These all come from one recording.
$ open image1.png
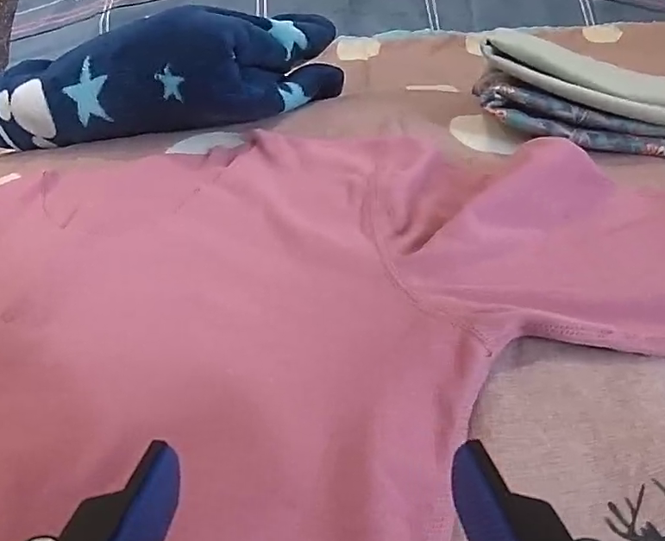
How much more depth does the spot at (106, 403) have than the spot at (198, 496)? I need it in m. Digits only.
0.034
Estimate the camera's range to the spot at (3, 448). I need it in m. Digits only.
0.186
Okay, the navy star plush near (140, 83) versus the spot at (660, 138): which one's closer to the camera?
spot at (660, 138)
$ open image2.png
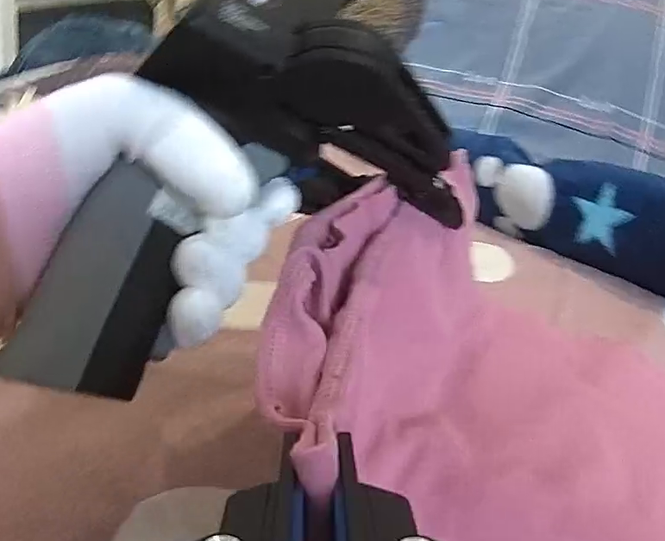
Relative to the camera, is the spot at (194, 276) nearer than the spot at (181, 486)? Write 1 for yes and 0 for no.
1
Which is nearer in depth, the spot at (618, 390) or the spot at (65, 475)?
spot at (65, 475)
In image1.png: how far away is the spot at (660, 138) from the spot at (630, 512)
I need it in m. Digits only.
0.250
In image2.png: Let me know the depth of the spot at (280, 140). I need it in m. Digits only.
0.175
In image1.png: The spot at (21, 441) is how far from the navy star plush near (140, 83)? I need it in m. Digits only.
0.277
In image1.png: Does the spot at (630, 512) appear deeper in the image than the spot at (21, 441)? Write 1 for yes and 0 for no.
0
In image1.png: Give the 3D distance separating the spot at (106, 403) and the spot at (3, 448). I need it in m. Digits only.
0.052
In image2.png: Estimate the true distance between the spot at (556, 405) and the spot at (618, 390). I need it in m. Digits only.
0.053
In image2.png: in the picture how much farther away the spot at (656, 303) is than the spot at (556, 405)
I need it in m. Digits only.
0.128
